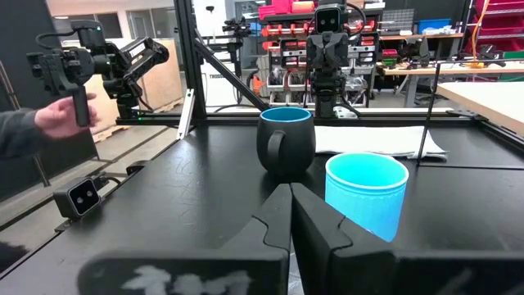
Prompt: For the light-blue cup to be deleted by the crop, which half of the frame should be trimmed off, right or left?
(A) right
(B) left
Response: A

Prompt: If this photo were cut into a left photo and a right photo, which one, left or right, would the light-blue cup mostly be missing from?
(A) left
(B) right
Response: A

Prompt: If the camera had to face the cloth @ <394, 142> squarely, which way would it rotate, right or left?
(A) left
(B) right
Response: B

